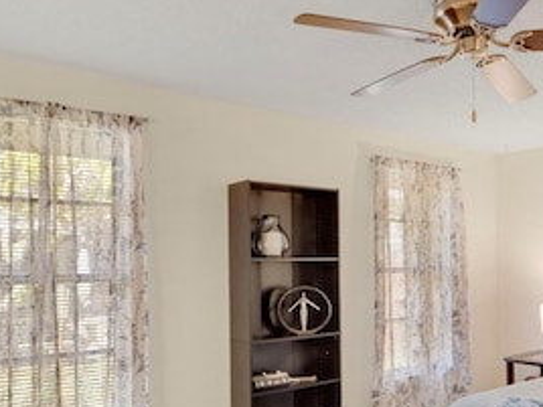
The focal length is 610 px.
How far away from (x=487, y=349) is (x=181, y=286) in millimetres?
2940

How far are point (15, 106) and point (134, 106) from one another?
0.61m

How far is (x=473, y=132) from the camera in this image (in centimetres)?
455

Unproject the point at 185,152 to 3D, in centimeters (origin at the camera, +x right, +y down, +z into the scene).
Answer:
(-47, -29, 387)

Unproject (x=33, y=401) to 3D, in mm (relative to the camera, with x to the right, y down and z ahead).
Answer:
(-1116, 983, 3238)

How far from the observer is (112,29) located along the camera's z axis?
2923 mm

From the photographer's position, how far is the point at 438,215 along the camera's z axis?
484 centimetres

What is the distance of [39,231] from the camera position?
3.32m

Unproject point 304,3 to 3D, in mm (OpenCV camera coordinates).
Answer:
(153, -782, 2481)

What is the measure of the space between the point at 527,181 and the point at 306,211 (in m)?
2.17

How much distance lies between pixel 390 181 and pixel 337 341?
1.31 meters

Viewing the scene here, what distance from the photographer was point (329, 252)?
4229 mm

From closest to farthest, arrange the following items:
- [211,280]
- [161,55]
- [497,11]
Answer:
1. [497,11]
2. [161,55]
3. [211,280]

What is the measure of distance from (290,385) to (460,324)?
171 cm

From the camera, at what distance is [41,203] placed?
10.9ft

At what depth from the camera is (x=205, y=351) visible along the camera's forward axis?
381 cm

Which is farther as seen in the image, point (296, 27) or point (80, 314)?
point (80, 314)

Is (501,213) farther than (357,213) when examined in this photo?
Yes

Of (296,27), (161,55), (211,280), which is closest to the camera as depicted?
(296,27)

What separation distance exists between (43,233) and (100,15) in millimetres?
1147

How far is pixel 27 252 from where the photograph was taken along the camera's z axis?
329 cm

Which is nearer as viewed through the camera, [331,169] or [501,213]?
[331,169]

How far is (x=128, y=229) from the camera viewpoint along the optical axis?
3.55 meters
